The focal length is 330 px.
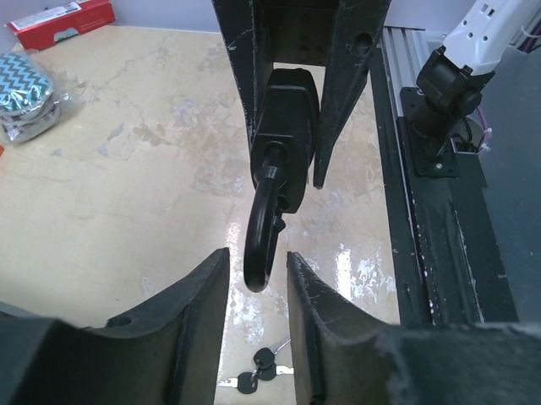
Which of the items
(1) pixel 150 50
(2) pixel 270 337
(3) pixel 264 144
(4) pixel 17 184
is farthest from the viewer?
(1) pixel 150 50

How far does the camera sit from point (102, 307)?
408 mm

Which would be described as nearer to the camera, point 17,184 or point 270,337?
point 270,337

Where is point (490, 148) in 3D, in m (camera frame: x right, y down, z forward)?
(0.366, -0.096, 0.555)

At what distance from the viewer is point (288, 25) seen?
0.17 m

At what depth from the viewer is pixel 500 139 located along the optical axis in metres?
0.56

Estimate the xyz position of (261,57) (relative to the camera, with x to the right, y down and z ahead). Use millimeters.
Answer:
(-7, -72, 160)

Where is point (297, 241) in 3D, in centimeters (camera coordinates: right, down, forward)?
(3.1, 5.1, 46.4)

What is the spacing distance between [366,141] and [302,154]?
44.4cm

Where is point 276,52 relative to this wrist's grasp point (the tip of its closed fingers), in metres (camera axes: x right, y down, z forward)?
(0.009, -0.114, 0.045)

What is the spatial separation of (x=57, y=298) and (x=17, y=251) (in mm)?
96

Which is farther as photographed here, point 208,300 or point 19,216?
point 19,216

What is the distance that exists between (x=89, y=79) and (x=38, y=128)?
0.14m

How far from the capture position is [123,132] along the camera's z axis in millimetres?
545

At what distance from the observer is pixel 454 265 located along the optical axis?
452 mm

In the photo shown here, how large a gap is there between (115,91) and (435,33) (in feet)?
2.21

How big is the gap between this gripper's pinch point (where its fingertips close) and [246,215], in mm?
334

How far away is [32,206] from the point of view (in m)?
0.47

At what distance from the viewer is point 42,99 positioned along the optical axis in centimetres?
50.6

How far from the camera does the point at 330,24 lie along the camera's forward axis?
168 mm

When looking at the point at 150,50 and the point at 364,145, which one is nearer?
the point at 364,145

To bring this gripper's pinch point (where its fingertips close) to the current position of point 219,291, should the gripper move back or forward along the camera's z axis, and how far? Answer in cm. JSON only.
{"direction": "back", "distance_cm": 4.2}

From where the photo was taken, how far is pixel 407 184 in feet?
1.71

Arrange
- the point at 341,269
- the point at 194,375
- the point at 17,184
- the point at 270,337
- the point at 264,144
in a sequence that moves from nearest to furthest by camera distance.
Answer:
the point at 194,375, the point at 264,144, the point at 270,337, the point at 341,269, the point at 17,184

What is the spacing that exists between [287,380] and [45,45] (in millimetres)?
735

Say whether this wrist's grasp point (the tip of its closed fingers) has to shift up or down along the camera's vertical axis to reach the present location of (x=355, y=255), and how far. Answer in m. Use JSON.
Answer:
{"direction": "down", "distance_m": 0.045}

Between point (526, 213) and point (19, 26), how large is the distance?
91.8 centimetres
